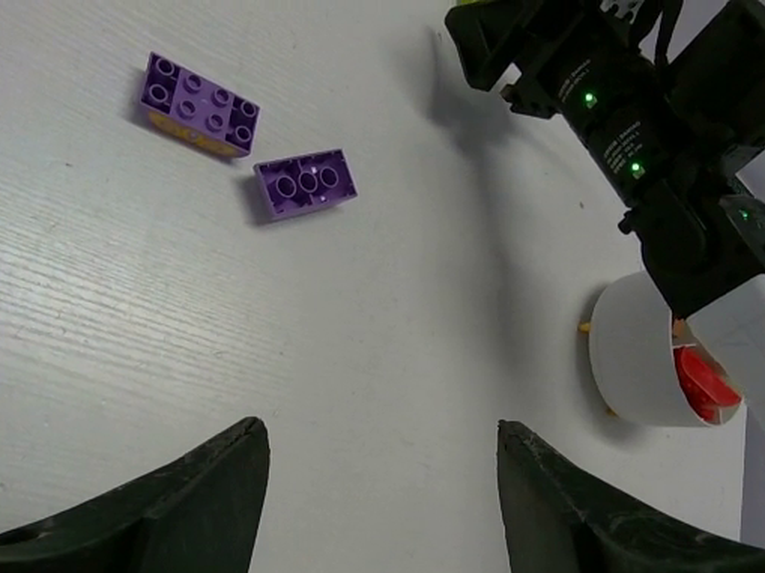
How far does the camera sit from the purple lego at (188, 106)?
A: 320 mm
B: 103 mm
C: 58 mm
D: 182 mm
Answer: A: 320 mm
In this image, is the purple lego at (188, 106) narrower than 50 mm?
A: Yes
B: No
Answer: A: Yes
